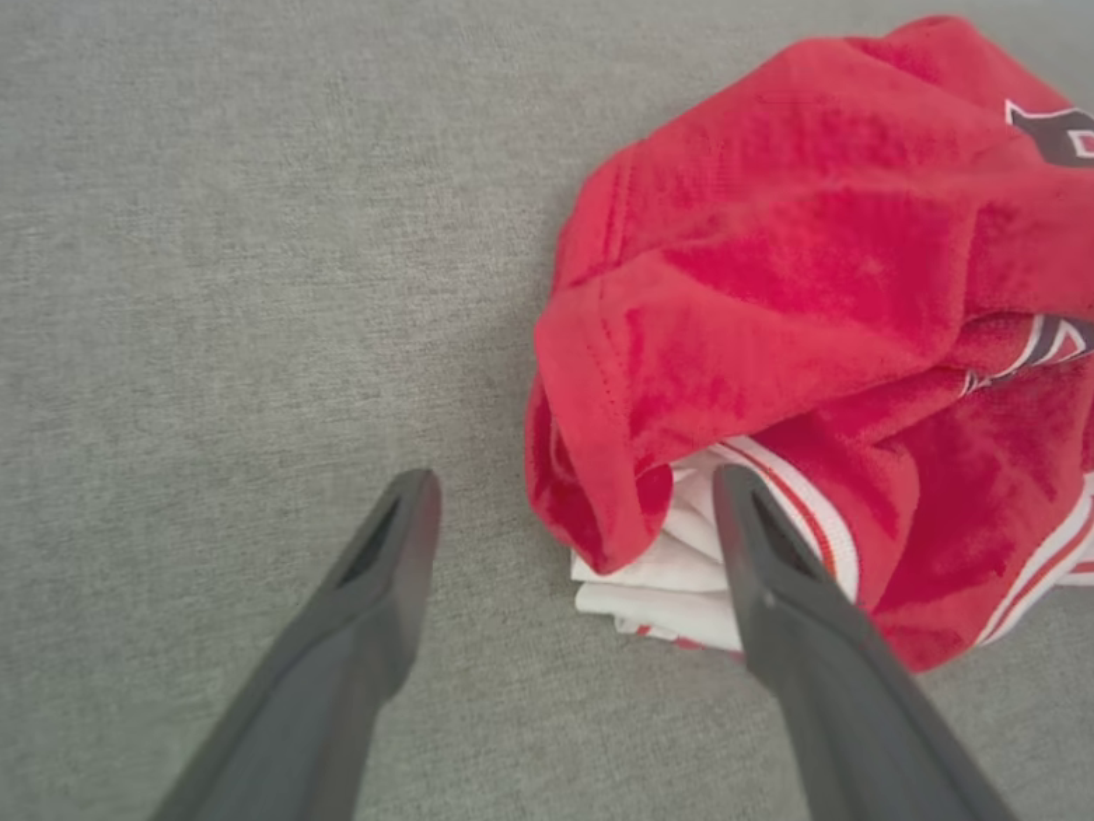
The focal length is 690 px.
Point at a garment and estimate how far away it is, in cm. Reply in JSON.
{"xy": [884, 294], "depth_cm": 16.8}
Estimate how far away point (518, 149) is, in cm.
24.0
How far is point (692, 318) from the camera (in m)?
0.160
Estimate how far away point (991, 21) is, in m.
0.352
